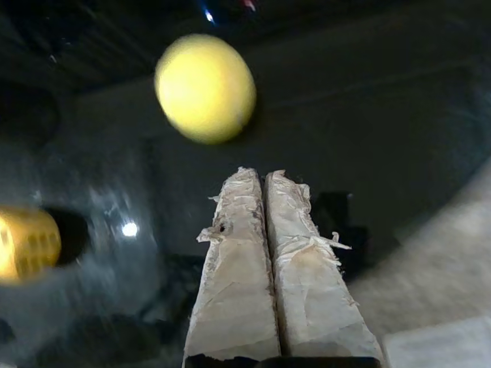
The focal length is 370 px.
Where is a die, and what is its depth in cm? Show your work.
Position in the image: (14, 242)
Opposite edges: (10, 284), (17, 206)
Size in pixels = √((17 − 10)² + (284 − 206)²) = 78 px
Actual size ≈ 6.4 cm
Depth = focal length × actual size / size in pixels = 370 × 6.4 / 78 = 30.4 cm
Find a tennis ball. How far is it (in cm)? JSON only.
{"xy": [205, 88], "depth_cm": 23.1}
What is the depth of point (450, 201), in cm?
24.5
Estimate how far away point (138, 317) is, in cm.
30.5
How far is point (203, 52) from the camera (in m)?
0.231
